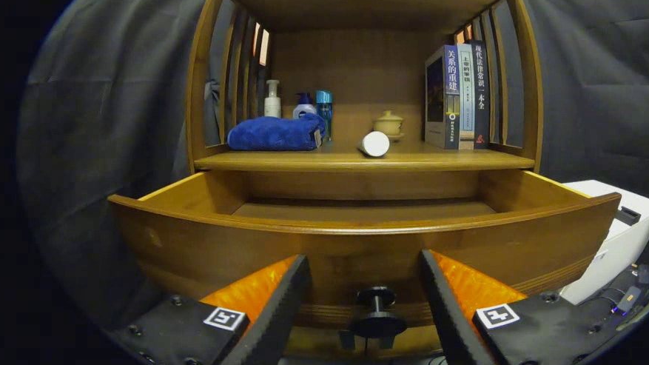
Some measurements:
[request] If you measured from the camera, how much farther would the point at column 183, row 44 be than the point at column 365, row 161?
[reply] 52 cm
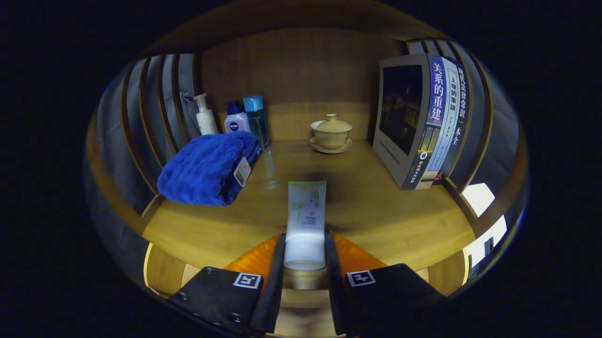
[request] If you measured from the camera, how much farther would the cup at pixel column 332, row 132 be than the point at column 378, row 231?
[reply] 11 cm
